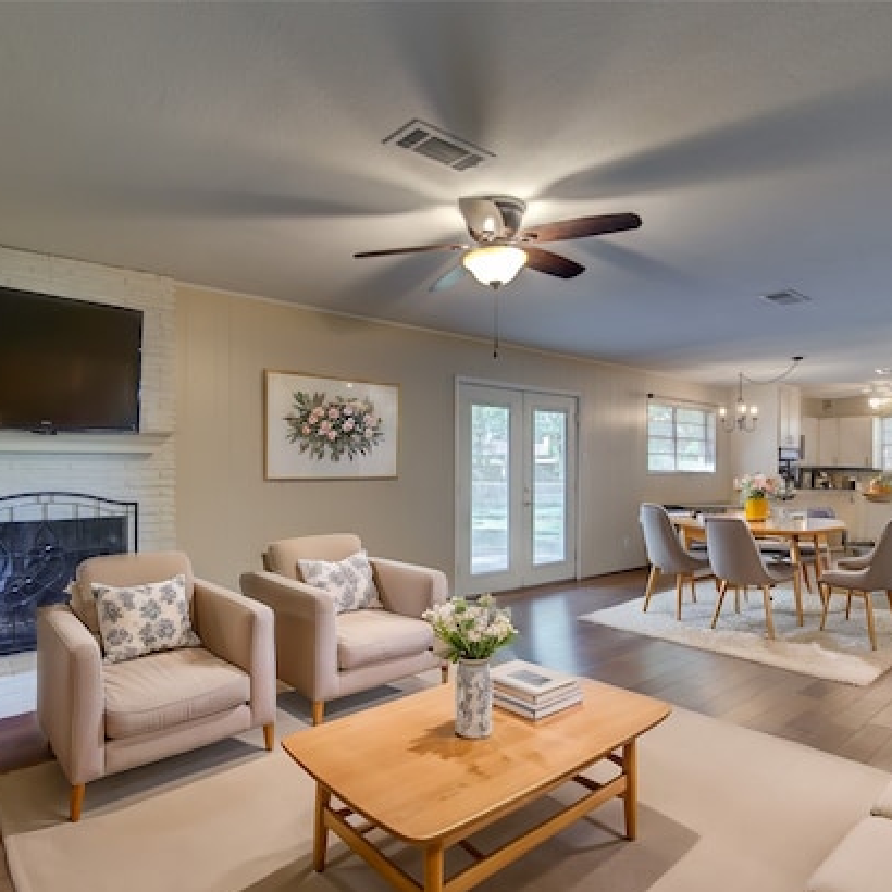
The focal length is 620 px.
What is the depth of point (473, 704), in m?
2.076
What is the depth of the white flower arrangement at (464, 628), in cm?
210.9
